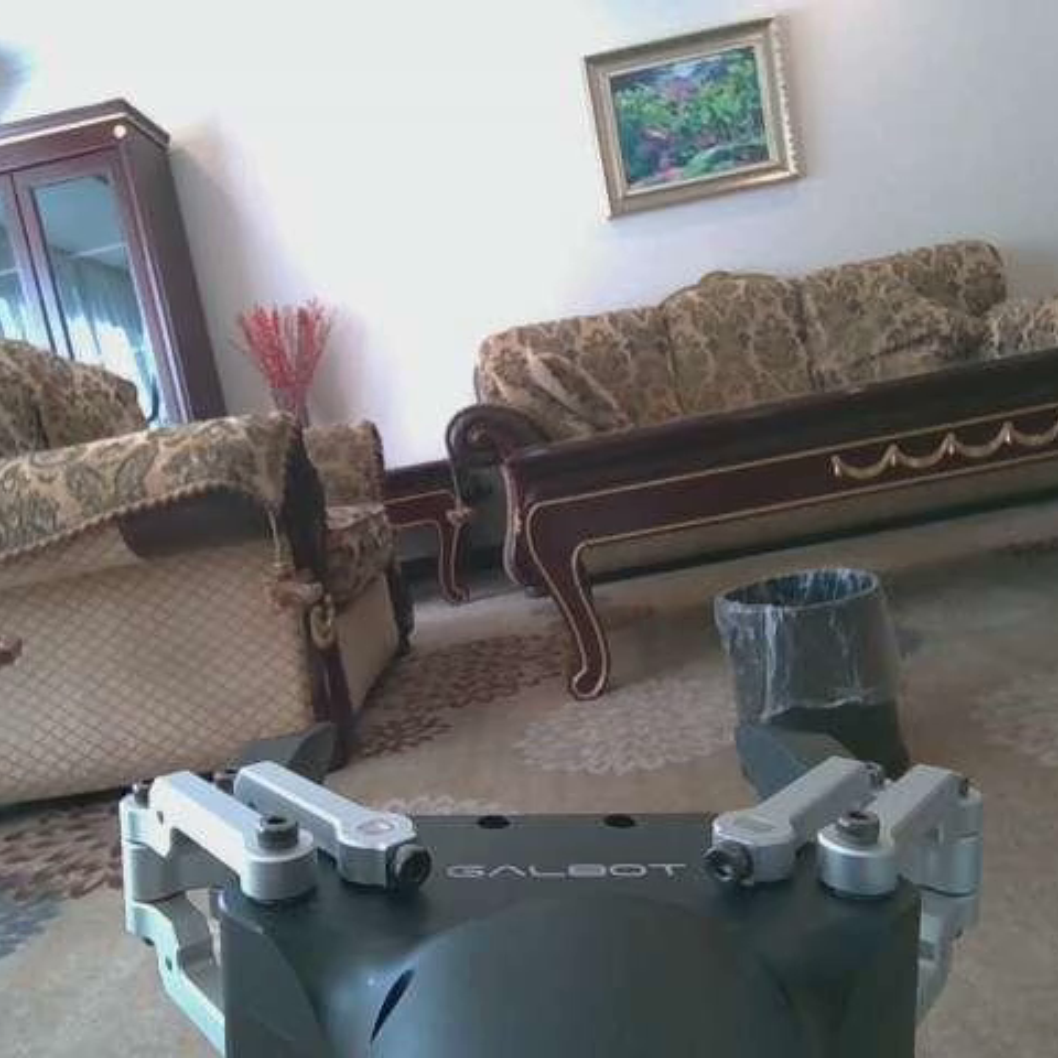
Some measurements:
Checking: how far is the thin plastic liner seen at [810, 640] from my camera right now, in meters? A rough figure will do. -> 1.11 meters
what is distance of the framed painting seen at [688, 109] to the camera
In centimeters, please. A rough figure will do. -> 354 centimeters
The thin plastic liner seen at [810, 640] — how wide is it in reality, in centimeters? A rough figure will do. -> 22 centimeters
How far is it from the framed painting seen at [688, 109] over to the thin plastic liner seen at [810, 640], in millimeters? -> 3106 millimeters
